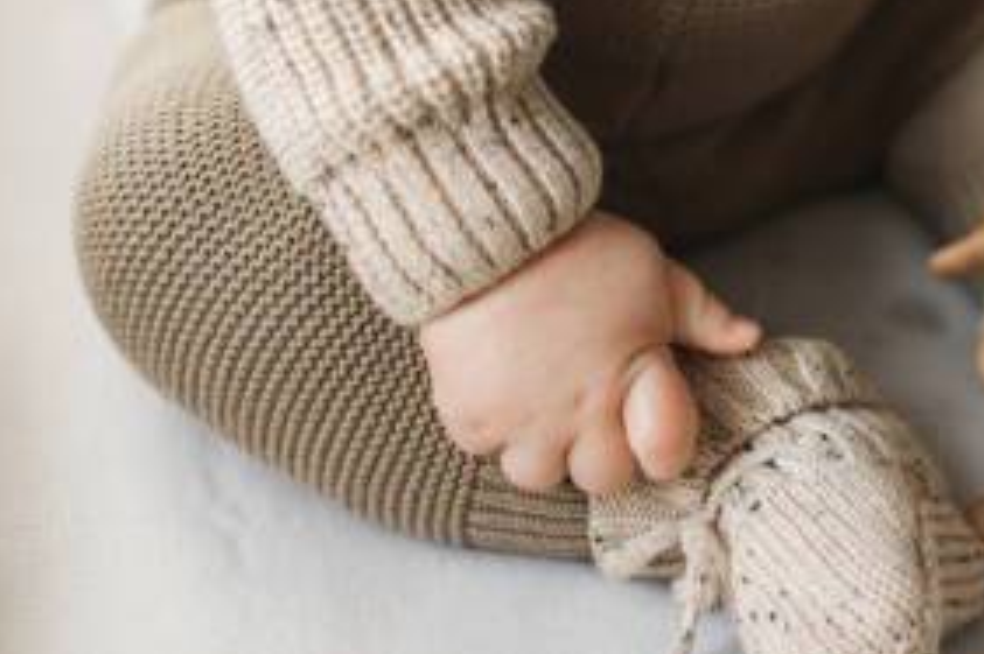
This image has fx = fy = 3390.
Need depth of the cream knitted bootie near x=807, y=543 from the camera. approx. 32.3 in
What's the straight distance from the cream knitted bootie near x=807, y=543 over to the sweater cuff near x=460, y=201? approx. 4.7 in
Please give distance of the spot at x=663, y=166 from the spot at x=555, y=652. approx. 6.7 in
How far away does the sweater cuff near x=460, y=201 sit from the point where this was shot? approx. 31.3 in
